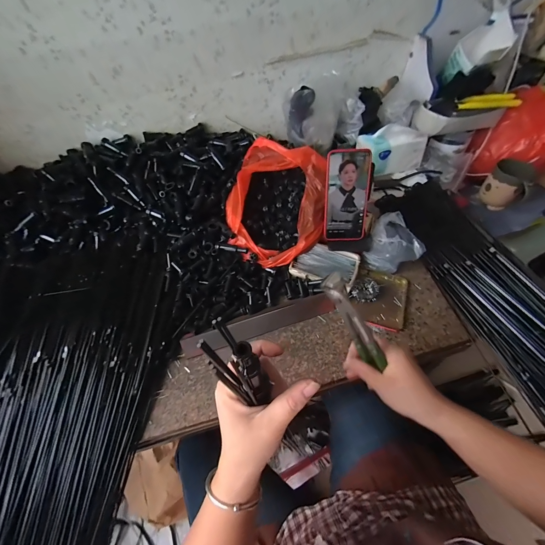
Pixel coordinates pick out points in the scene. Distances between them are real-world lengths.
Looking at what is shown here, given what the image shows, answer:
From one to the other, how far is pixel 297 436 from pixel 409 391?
87.9 centimetres

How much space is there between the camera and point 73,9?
47.0cm

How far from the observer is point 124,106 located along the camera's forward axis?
607 mm

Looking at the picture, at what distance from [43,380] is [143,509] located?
72.3cm

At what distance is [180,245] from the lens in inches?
20.93

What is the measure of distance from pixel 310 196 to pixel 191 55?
41.6cm

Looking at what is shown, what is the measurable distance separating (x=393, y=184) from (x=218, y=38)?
0.521 meters

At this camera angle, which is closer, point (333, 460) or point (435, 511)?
point (435, 511)

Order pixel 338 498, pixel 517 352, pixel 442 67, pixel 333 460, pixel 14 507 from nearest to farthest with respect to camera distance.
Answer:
pixel 14 507
pixel 517 352
pixel 338 498
pixel 333 460
pixel 442 67

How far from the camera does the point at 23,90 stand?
54.2 cm

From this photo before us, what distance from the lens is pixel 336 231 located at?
51.0cm

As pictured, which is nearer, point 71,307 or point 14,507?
point 14,507

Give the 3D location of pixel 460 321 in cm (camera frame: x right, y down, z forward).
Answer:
(34.0, 8.9, 46.6)

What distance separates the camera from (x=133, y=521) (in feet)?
2.875

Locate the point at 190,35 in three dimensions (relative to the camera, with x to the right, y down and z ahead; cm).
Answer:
(-17.3, -49.8, 54.3)

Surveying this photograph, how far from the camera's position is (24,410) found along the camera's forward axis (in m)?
0.379

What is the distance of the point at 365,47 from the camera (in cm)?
64.8

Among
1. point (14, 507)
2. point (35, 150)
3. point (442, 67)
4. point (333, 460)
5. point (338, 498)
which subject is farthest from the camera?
point (442, 67)

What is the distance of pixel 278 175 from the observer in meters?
0.586

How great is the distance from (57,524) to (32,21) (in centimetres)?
80.3

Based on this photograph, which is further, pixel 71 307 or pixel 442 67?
pixel 442 67

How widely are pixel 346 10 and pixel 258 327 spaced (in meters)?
0.715

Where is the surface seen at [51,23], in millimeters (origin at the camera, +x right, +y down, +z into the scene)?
(-411, -463, 479)
